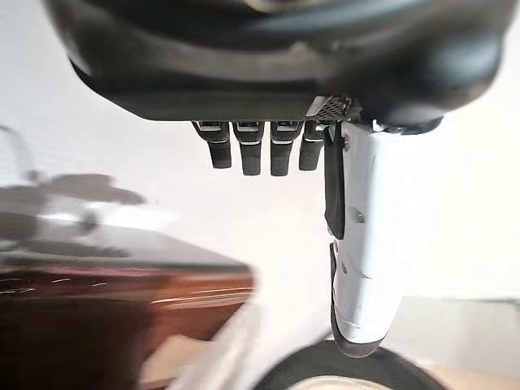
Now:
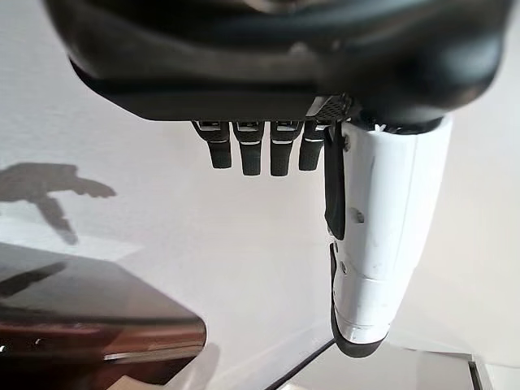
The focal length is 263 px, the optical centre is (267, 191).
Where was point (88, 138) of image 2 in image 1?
[105, 106]
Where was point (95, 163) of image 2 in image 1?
[116, 132]
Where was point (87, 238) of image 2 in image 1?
[121, 208]
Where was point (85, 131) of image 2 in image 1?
[100, 99]
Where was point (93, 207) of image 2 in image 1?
[121, 177]
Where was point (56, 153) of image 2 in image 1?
[76, 125]
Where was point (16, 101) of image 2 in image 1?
[27, 73]
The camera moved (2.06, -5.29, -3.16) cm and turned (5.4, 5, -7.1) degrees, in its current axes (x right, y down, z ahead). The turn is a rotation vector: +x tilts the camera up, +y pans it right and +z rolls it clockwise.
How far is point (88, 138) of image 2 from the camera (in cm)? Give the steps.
Match in image 1: (105, 106)
Lens distortion: small
With the camera's turn undone = (105, 106) rotated by (-5.4, -5, 7.1) degrees = (88, 107)
Disparity in y = 107 - 138 = -31 px
Pixels from centre = 107 - 191 = -84 px
Depth = (focal length × move down - pixels from centre × move ahead) / disparity = (263 × (-5.29) - (-84) × (-3.16)) / (-31) = (-1391.27 - 265.44) / (-31) = -1656.71 / (-31) = 53.4 cm
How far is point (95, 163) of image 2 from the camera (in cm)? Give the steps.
Match in image 1: (116, 132)
Lens distortion: small
With the camera's turn undone = (116, 132) rotated by (-5.4, -5, 7.1) degrees = (95, 135)
Disparity in y = 135 - 163 = -28 px
Pixels from centre = 135 - 191 = -56 px
Depth = (focal length × move down - pixels from centre × move ahead) / disparity = (263 × (-5.29) - (-56) × (-3.16)) / (-28) = (-1391.27 - 176.96) / (-28) = -1568.23 / (-28) = 56.0 cm
